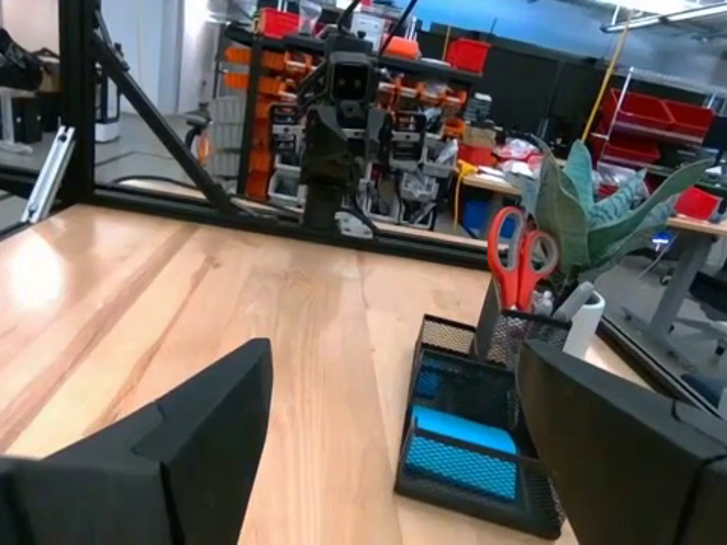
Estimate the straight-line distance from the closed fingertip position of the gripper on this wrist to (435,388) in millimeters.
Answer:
304

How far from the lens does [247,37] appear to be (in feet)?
8.097

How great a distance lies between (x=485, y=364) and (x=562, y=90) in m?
4.961

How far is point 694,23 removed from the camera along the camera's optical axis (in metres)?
4.882

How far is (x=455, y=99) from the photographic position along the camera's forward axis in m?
2.196

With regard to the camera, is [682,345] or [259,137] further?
[682,345]

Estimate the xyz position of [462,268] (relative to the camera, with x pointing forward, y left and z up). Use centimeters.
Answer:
(76.9, -15.4, 0.6)

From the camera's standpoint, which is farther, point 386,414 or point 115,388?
point 386,414

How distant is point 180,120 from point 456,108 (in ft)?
13.510

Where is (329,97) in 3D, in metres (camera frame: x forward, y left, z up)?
(0.566, 0.040, 0.204)

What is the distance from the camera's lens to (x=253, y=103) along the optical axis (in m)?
2.496

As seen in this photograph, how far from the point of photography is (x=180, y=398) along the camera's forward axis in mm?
73

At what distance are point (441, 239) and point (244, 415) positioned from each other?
30.33 inches

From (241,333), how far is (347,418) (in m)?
0.141

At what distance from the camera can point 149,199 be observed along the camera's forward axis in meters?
0.722

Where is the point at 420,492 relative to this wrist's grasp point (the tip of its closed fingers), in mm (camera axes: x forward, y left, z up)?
(193, -29, -118)

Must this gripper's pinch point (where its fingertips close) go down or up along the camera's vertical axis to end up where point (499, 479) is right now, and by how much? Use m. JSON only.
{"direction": "down", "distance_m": 0.118}

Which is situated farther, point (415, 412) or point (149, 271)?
point (149, 271)

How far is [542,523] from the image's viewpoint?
11.70 inches

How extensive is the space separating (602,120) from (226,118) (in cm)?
357.9

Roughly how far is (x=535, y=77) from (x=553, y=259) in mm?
4776

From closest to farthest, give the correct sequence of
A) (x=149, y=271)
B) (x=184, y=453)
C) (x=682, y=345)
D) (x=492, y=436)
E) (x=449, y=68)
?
(x=184, y=453) < (x=492, y=436) < (x=149, y=271) < (x=449, y=68) < (x=682, y=345)

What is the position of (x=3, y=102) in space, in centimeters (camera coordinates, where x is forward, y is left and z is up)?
(393.3, 302.1, 143.2)

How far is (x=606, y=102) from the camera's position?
15.033ft

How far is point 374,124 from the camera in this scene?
0.537 meters

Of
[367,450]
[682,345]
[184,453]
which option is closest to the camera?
[184,453]

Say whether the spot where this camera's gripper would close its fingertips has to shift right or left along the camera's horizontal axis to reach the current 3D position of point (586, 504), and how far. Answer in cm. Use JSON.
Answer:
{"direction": "right", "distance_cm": 3.0}
